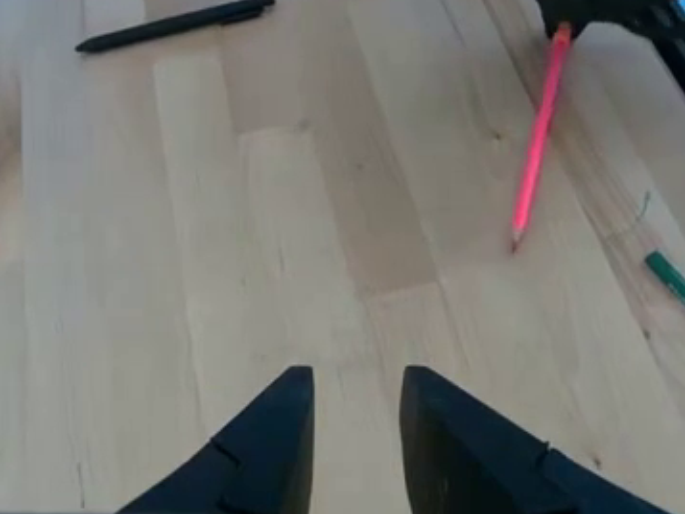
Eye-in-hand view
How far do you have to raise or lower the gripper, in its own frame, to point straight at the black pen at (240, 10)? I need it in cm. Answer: You'd move 9.4 centimetres up.
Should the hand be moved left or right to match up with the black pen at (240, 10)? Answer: That's left.
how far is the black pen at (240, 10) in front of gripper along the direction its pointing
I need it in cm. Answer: 38.7 centimetres ahead.
